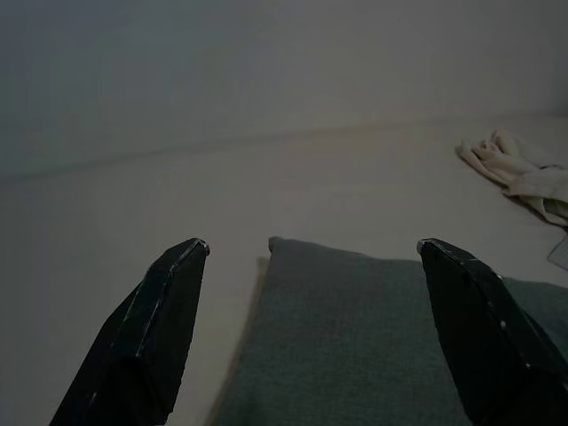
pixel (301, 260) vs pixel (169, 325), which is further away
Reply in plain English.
It would be pixel (301, 260).
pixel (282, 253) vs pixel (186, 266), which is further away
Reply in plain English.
It would be pixel (282, 253).
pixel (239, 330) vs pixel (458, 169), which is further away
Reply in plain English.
It would be pixel (458, 169).
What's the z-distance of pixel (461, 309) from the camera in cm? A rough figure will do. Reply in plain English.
The camera is 9 centimeters from pixel (461, 309).
